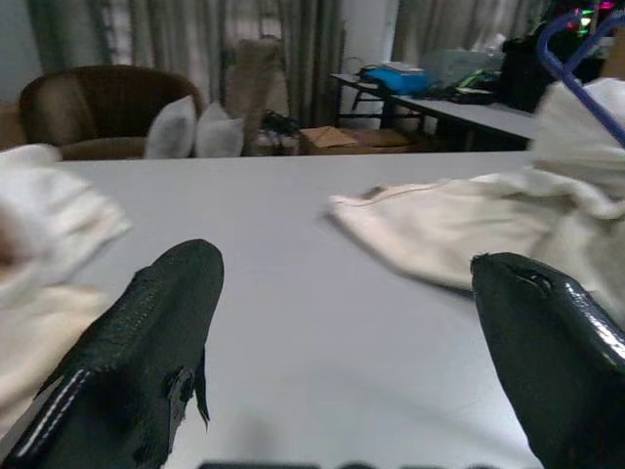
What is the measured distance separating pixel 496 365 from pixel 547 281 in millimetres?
26

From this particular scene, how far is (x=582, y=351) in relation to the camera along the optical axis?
0.206 ft

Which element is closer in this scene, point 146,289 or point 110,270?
point 146,289

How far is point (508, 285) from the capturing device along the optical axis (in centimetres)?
8.6

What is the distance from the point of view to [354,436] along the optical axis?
0.731 feet

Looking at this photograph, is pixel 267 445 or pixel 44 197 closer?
pixel 267 445

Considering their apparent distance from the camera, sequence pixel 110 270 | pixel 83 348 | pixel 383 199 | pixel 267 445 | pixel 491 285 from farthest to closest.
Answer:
pixel 383 199 > pixel 110 270 > pixel 267 445 > pixel 491 285 > pixel 83 348

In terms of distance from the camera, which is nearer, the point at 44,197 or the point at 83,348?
the point at 83,348

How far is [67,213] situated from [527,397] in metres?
0.429

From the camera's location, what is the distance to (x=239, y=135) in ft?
4.145

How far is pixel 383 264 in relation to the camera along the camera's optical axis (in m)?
0.393

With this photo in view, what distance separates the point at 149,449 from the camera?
67 millimetres

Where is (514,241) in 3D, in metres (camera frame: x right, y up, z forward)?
(0.198, -0.008, 0.400)

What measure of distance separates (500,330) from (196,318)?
2.57 inches

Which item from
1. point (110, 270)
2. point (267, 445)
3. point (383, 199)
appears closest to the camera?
point (267, 445)

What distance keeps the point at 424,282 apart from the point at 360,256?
2.74 inches

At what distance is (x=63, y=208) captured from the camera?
38.9 centimetres

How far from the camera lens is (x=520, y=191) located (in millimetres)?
428

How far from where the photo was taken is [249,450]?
0.211 metres

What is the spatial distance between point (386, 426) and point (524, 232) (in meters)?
0.270

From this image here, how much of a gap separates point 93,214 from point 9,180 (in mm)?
87

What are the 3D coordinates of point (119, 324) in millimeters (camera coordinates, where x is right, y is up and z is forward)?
(-31, -14, 62)

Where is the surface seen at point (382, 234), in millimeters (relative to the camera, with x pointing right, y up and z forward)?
(70, -1, 430)
